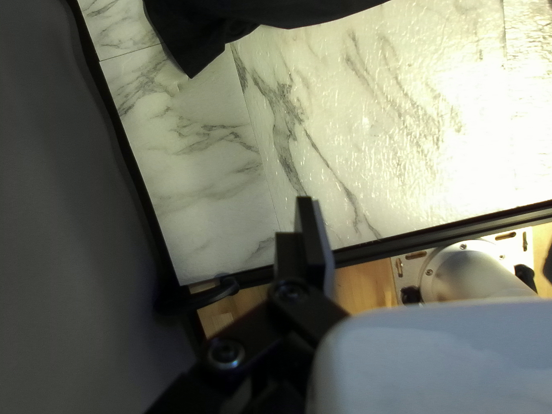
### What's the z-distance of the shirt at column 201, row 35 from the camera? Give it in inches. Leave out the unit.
18

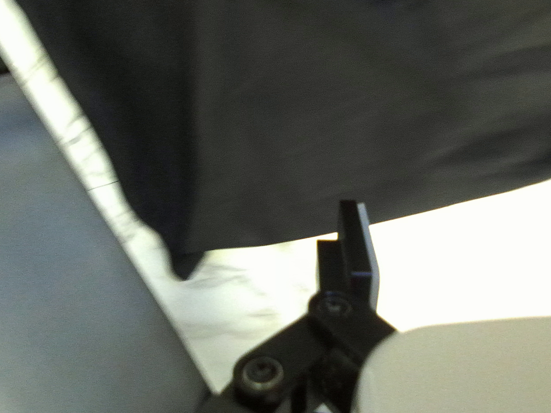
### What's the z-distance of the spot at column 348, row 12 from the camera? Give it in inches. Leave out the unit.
11

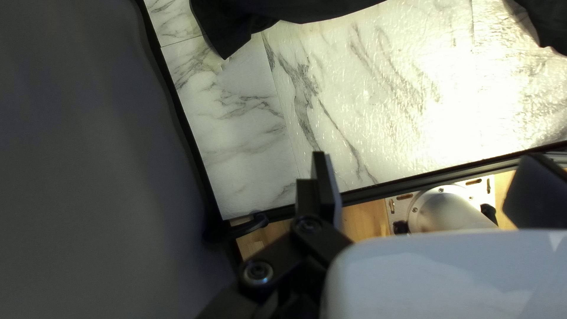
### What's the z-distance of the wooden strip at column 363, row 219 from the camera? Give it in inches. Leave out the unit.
23

